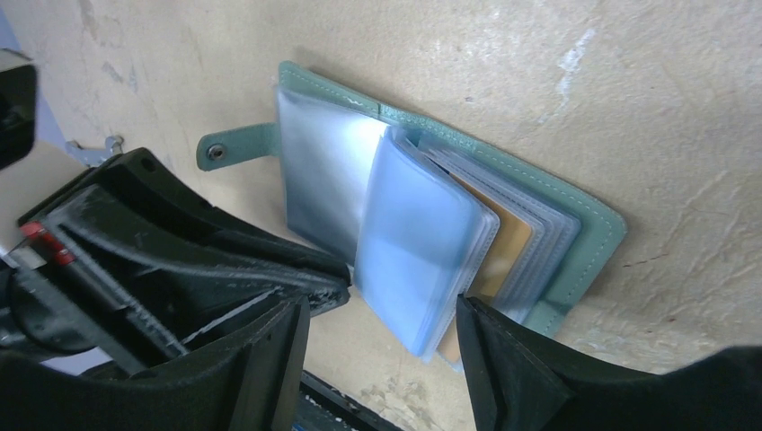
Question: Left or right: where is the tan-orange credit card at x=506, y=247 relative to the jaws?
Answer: right

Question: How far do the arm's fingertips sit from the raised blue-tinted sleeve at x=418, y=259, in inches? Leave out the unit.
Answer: 1.1

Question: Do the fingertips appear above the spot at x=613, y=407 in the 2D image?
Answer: yes

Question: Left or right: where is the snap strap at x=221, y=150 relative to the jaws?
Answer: left

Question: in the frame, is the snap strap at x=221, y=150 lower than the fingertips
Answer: no

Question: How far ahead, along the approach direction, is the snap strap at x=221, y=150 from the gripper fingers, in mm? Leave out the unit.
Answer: 90

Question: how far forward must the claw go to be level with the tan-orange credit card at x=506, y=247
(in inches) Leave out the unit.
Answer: 0.3

